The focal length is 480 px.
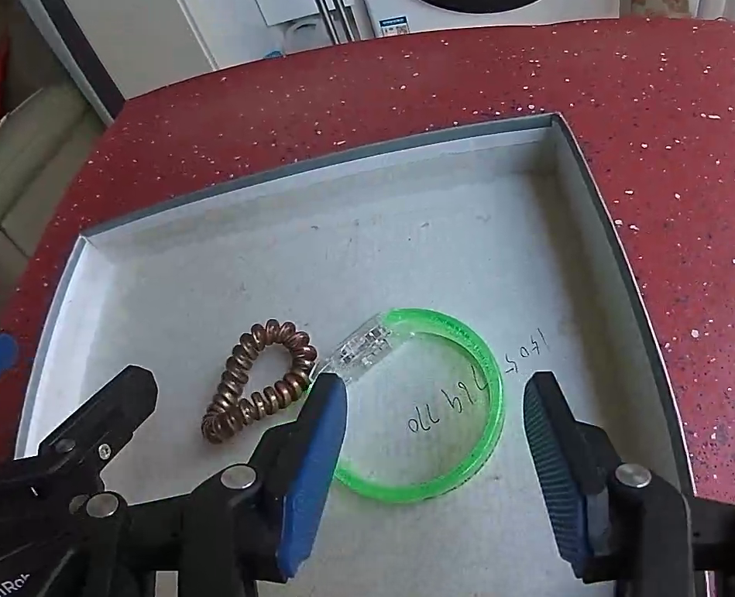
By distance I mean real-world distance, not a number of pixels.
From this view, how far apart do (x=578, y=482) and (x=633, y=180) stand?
187 millimetres

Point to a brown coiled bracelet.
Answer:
[260, 381]

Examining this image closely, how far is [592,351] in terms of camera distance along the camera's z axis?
16.8cm

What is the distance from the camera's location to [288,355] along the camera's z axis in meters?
0.21

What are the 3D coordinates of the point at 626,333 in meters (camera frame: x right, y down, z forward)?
(0.091, 0.014, 0.150)

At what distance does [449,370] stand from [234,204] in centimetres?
14.4

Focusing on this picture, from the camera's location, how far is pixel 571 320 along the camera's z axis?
6.98 inches

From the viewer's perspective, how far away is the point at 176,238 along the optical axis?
0.26m

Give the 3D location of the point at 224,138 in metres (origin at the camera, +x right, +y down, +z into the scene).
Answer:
(-0.110, -0.117, 0.332)

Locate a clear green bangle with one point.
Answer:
[446, 482]

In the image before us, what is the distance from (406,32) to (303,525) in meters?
1.16

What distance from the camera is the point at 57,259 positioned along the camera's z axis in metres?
0.33

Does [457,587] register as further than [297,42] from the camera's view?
No

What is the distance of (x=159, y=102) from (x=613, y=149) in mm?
405

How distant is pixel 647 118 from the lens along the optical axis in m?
0.22

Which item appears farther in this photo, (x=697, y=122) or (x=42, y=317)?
(x=42, y=317)

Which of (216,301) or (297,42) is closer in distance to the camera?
(216,301)

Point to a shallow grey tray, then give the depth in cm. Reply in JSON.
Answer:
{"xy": [325, 168], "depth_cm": 22.8}

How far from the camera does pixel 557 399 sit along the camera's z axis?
9.8 centimetres

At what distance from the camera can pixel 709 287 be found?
0.17 metres
